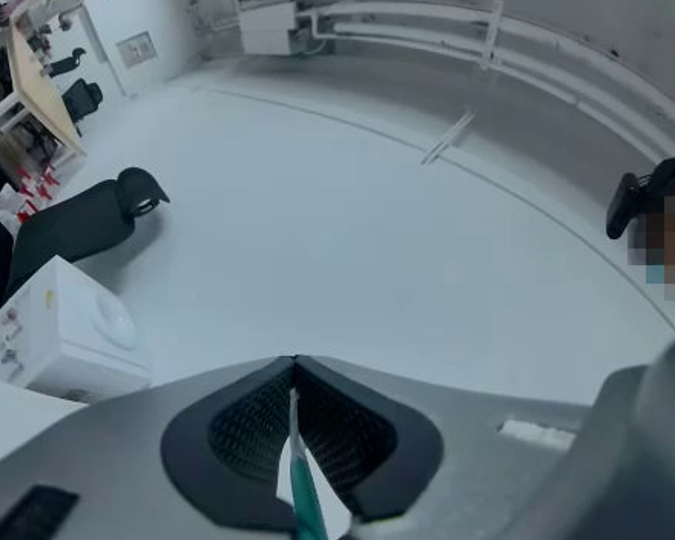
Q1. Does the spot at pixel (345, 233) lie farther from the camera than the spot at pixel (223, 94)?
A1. no

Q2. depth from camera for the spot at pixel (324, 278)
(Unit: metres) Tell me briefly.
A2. The camera is 0.66 metres from the spot at pixel (324, 278).

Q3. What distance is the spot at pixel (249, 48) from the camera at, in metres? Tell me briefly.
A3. It's 1.87 metres away.

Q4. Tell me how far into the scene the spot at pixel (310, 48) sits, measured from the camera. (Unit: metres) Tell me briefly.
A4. Roughly 1.76 metres from the viewpoint.

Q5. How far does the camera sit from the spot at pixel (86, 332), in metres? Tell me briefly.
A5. 0.31 metres.

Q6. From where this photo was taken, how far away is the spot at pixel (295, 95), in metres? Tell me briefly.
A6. It's about 1.51 metres away.

